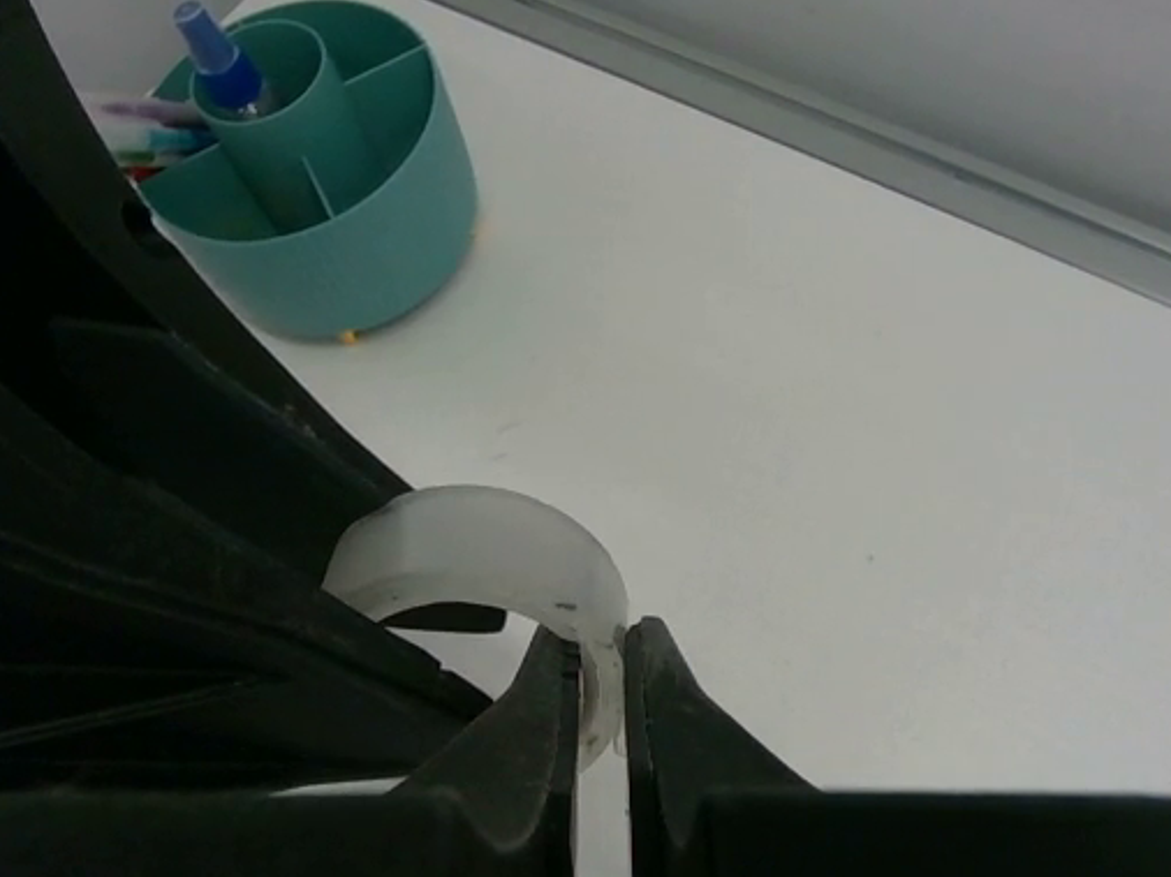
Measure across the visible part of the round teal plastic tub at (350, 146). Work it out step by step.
Physical span ≈ 12.3 cm
Opposite edges: (230, 118), (469, 249)
Span in the image = √((469 − 230)² + (249 − 118)²) = 273 px
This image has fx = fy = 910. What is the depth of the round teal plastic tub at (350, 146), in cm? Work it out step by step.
Distance from the camera = focal length × physical span ÷ span in the image = 910 × 12.3 ÷ 273 = 41.0 cm
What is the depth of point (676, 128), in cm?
50.4
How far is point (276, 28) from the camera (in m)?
0.399
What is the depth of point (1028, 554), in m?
0.385
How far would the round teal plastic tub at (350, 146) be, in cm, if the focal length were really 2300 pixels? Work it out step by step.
Distance from the camera = focal length × physical span ÷ span in the image = 2300 × 12.3 ÷ 273 = 103.6 cm
